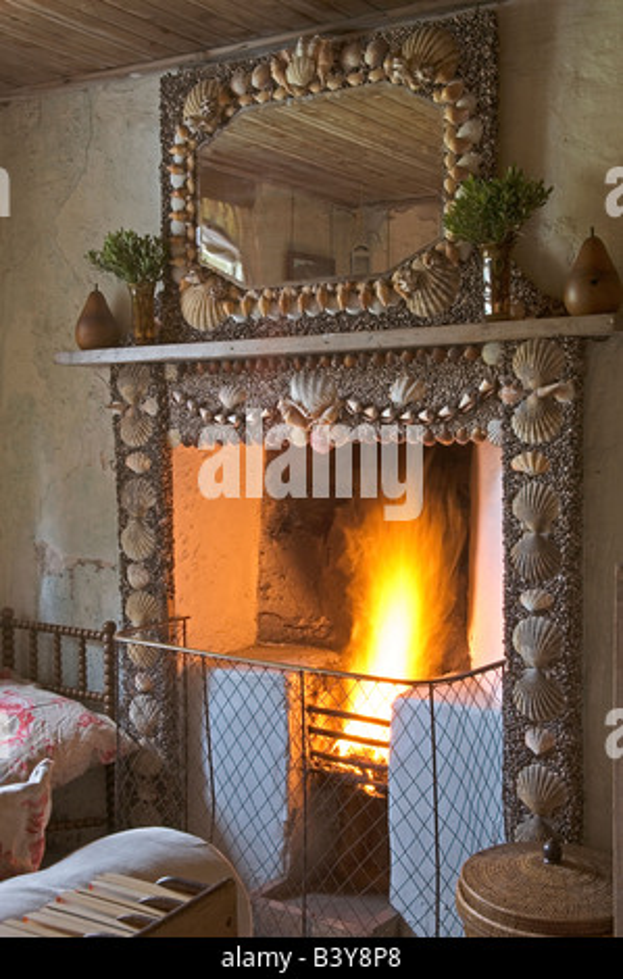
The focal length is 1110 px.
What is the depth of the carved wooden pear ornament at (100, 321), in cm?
358.2
